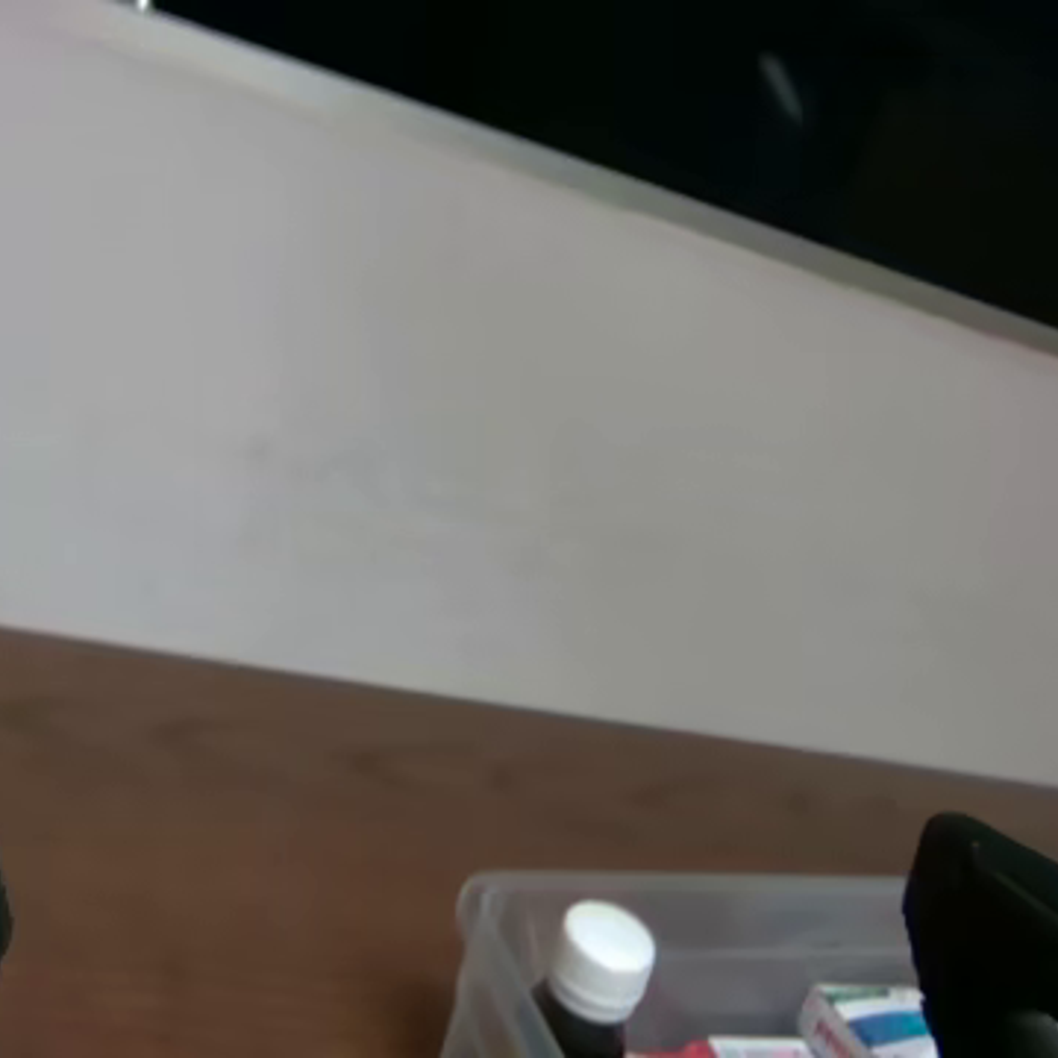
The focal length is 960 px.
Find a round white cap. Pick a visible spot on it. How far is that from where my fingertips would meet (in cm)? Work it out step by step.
Where the fingertips would meet: at (423, 869), depth ≈ 9.5 cm
Round white cap: at (606, 944), depth ≈ 28.8 cm
Ahead = object depth − fingertip depth = 28.8 − 9.5 = 19.3 cm
Right of the fingertips ≈ 5.4 cm
Down from the fingertips ≈ 9.1 cm
Distance = √(ahead² + right² + down²) = √(19.3² + 5.4² + 9.1²) = 22.0 cm
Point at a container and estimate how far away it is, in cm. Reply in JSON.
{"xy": [762, 936], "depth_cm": 38.9}
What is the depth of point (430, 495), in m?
0.640
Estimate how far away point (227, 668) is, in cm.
64.0
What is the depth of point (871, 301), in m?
0.674
